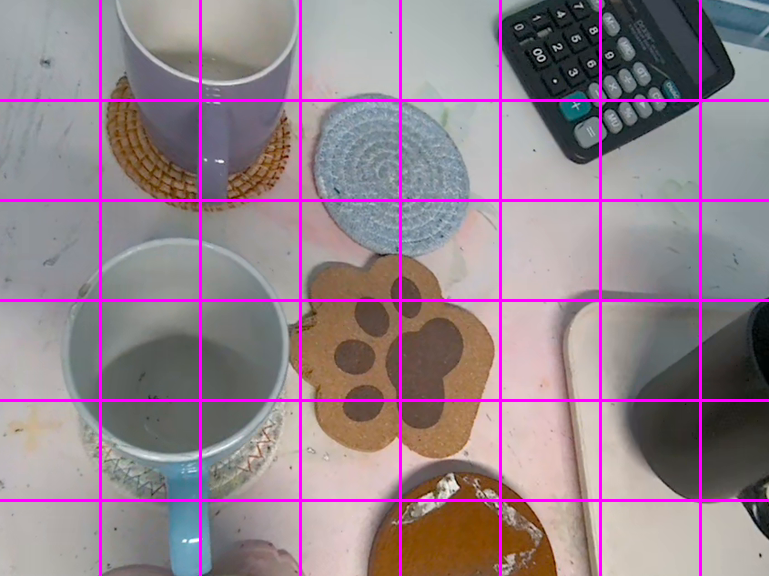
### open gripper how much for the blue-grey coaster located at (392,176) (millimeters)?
roughly 112 mm

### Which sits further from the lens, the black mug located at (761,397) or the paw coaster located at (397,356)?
the paw coaster

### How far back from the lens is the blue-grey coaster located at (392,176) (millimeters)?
roughly 400 mm

